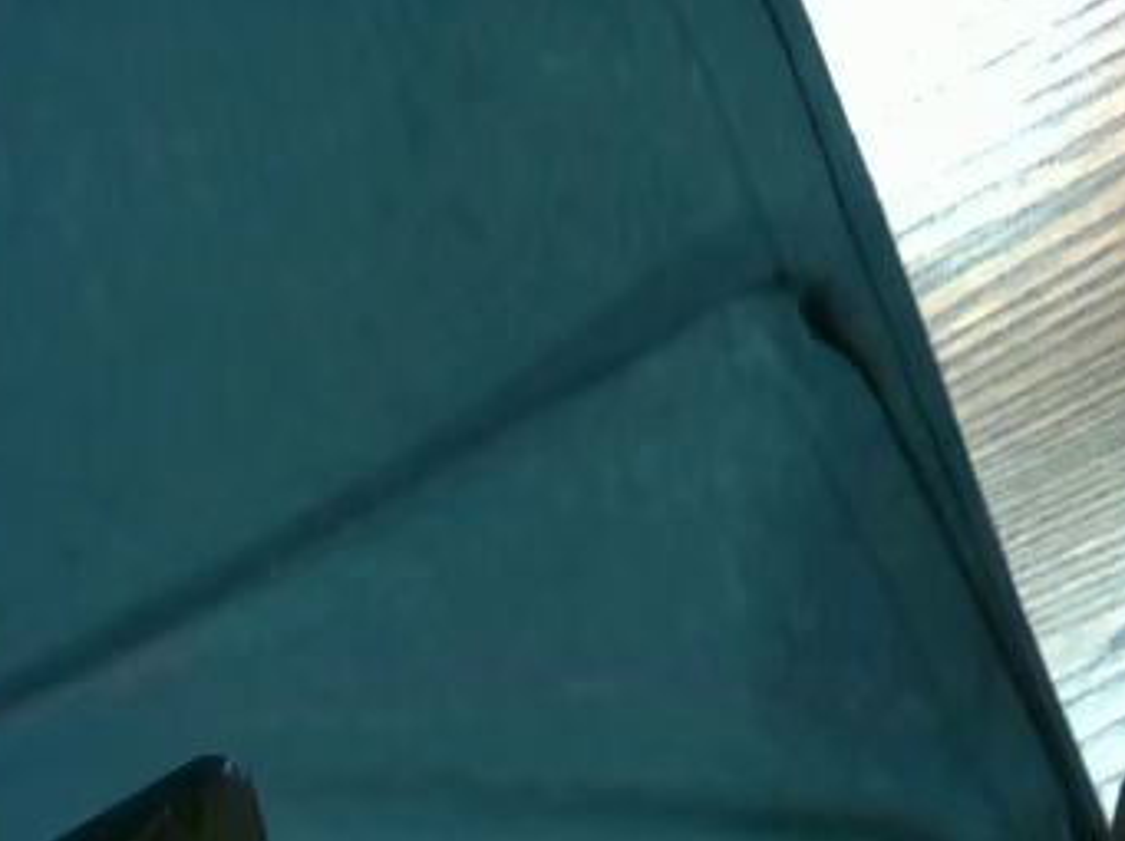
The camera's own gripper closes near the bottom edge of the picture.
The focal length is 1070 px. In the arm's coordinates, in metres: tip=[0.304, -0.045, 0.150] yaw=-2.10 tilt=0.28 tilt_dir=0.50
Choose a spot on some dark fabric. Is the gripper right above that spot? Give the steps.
Dark fabric: pixel (146, 281)
Where the gripper would land: (853, 390)
Error right in the image ≈ -0.188 m
Error up in the image ≈ 0.016 m
Image right, in the arm's axes = (cos(yaw), sin(yaw)) = (cos(-2.10), sin(-2.10)) = (-0.505, -0.863)
Image up, in the arm's axes = (-sin(yaw), cos(yaw)) = (0.863, -0.505)
Move = error right × image right + error up × image up = -0.188 × (-0.505, -0.863) + 0.016 × (0.863, -0.505) = (0.109, 0.154) m
New position = tip + move = (0.304, -0.045) + (0.109, 0.154) = (0.413, 0.109) m
Distance to move = √(0.109² + 0.154²) = 0.189 m
Lined up (within 0.02 m)? 0.189 ≥ 0.02, so no
